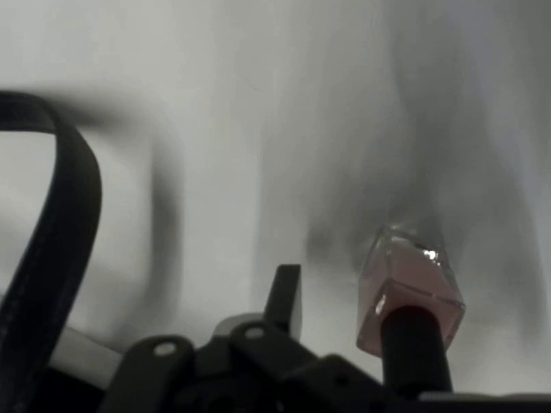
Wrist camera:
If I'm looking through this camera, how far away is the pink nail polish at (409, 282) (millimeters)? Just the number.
150
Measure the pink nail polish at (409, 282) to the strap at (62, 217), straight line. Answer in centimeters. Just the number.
9.9
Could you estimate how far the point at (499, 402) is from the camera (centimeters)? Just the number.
9.0
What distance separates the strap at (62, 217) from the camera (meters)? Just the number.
0.142
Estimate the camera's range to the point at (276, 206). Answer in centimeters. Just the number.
18.9
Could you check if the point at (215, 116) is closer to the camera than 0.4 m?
yep
